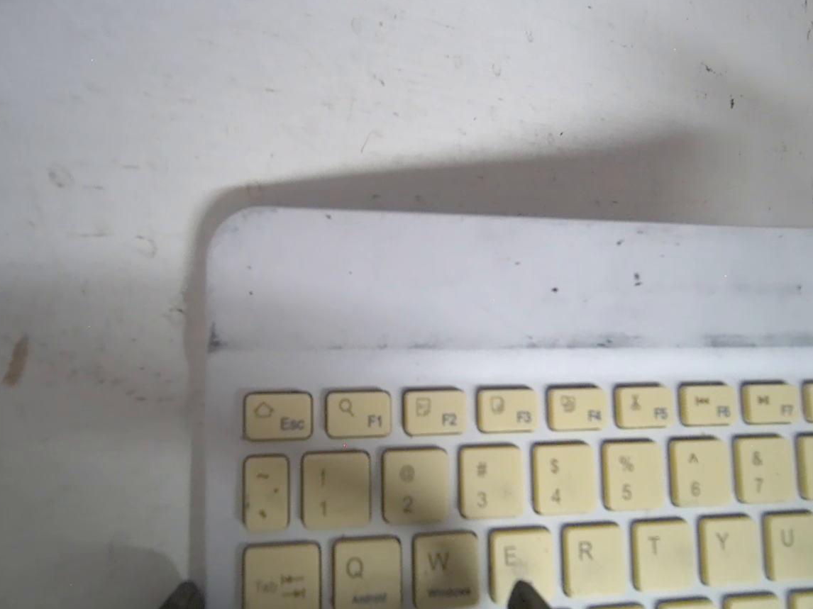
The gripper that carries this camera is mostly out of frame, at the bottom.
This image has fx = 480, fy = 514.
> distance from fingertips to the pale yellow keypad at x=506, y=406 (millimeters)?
49 millimetres
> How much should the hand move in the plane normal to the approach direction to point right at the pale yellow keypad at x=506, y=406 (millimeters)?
32 millimetres right, 31 millimetres up
